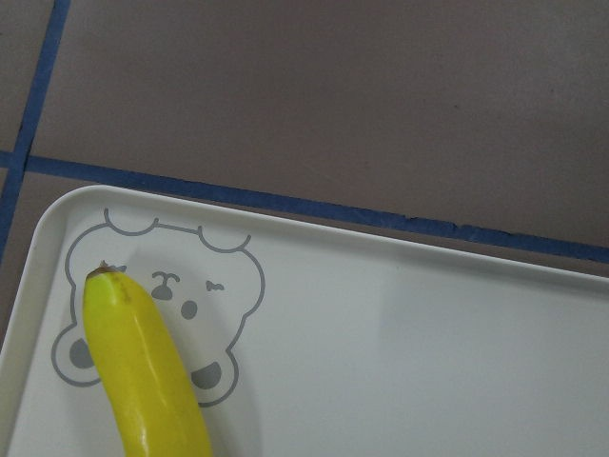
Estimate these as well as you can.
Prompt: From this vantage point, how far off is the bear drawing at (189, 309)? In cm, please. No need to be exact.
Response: 25 centimetres.

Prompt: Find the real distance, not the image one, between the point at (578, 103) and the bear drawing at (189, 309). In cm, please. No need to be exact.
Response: 28 centimetres.

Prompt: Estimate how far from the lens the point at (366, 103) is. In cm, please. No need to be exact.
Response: 28 centimetres.

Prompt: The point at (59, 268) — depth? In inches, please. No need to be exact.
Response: 10 inches.

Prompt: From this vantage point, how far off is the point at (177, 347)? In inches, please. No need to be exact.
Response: 10 inches.

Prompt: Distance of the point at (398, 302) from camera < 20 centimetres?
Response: No.

